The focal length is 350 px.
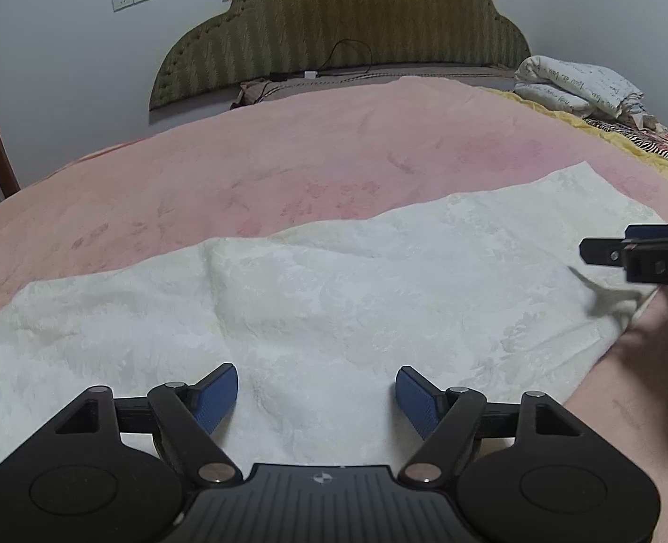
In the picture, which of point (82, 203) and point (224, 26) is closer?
point (82, 203)

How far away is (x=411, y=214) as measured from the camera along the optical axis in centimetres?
26.2

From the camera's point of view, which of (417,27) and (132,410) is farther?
(417,27)

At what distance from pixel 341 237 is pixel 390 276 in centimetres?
4.9

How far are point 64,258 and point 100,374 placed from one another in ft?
0.68

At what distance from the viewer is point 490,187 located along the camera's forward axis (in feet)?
1.03

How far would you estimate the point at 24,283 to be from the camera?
0.26 m

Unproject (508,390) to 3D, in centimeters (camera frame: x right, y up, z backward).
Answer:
(8.3, -5.5, -14.5)

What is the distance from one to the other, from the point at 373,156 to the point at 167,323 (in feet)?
0.98

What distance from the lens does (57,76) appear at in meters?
0.93

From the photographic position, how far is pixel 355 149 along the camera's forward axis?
1.362ft

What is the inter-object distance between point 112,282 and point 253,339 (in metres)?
0.12

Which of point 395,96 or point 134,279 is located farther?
point 395,96

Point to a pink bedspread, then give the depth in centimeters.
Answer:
(278, 151), 43.2 centimeters

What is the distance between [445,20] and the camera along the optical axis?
134.2cm

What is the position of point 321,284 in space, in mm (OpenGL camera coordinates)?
(-8, -8, -214)

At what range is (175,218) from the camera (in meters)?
0.32

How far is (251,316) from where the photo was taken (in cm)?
19.5
